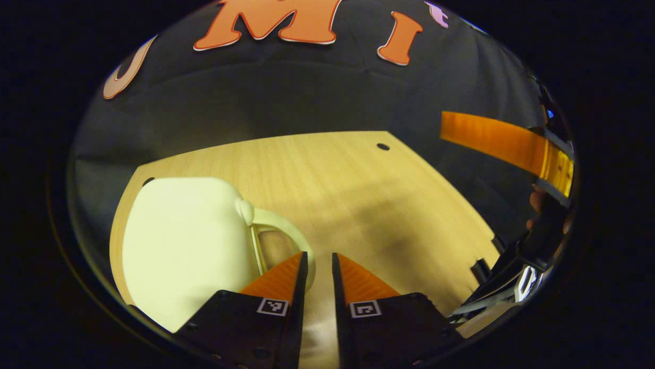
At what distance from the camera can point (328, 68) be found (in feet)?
1.275

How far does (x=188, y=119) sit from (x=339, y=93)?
1.579 ft

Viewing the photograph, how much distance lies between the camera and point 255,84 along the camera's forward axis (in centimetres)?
35.7

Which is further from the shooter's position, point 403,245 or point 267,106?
point 267,106

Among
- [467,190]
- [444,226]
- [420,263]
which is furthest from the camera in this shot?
[467,190]

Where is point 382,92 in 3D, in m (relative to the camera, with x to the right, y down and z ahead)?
(0.201, -0.380, 0.511)

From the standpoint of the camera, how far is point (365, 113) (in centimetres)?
58.5

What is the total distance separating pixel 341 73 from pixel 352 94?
3.87 inches

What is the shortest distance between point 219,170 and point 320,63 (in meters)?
0.468

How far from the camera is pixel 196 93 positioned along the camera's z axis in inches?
11.15

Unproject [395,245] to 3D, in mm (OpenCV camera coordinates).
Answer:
(152, 152, 334)

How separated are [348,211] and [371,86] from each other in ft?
1.545

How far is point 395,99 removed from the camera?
22.06 inches

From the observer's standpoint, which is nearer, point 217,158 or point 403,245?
point 403,245

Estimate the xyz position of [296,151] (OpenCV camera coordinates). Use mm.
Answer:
(-103, -124, 542)

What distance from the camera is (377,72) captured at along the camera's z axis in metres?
0.427

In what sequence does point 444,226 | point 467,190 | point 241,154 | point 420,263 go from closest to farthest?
point 420,263 → point 444,226 → point 241,154 → point 467,190

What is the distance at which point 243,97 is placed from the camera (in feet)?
1.231

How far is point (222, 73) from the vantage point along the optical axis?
28.1 cm

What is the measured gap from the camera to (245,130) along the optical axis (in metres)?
0.476

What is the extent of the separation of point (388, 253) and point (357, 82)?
0.567 metres

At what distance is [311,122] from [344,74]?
222 mm

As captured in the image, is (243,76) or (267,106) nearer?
(243,76)
